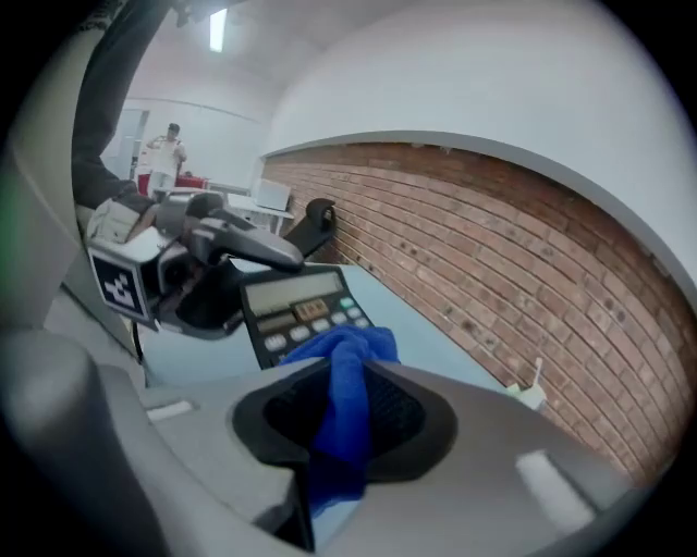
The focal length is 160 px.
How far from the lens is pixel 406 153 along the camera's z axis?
0.676 m

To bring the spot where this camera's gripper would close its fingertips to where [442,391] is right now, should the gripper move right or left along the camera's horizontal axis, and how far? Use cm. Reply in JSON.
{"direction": "right", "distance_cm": 4.9}

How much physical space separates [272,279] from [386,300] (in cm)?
55.6

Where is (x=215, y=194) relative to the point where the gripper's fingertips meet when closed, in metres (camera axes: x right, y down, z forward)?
(-0.141, -0.145, 0.031)

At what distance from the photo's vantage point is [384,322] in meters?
0.514

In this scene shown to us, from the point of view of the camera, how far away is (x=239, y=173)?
2.627 metres

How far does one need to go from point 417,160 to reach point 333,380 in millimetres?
885

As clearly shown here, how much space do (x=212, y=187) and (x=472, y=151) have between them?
3978 millimetres

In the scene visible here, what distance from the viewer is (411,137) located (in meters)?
0.565

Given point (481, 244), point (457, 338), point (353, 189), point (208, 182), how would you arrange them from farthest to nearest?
point (208, 182) → point (353, 189) → point (457, 338) → point (481, 244)

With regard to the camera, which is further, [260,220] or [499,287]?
[260,220]

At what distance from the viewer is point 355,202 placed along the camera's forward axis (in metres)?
0.931

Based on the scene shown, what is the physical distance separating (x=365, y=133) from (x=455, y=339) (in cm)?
106.4

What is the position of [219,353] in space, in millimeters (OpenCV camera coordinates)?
(-224, 129, 224)

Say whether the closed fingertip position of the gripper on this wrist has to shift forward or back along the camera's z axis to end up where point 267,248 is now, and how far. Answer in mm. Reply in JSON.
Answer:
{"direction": "forward", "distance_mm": 34}

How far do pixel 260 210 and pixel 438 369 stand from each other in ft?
5.510

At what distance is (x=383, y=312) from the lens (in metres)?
0.566

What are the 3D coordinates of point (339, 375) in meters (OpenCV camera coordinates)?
(-0.007, 0.063, 0.097)

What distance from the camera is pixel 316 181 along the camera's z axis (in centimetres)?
126.2

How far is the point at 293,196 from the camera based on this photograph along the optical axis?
1578 millimetres

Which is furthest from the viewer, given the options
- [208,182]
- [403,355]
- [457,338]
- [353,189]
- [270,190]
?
[208,182]

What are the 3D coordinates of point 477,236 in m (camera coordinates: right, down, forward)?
(0.457, -0.150, 0.494)

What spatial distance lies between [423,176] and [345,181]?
54.3cm

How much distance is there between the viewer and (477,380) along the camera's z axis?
1.295 feet

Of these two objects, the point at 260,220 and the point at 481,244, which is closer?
the point at 481,244

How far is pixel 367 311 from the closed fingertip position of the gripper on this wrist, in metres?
0.436
